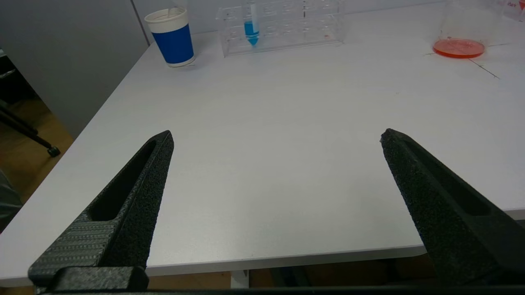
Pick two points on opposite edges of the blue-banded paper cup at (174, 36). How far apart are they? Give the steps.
True size ≈ 6.2 cm
Edges: (156, 41), (190, 33)
Size in pixels = √((190 − 156)² + (41 − 33)²) = 35 px
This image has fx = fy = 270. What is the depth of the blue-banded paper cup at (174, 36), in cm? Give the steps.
Depth = focal length × true size / size in pixels = 270 × 6.2 / 35 = 47.8 cm
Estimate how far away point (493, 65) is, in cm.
37.5
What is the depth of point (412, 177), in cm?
9.6
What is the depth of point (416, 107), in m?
0.329
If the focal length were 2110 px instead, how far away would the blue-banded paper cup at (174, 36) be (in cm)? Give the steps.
Depth = focal length × true size / size in pixels = 2110 × 6.2 / 35 = 373.8 cm
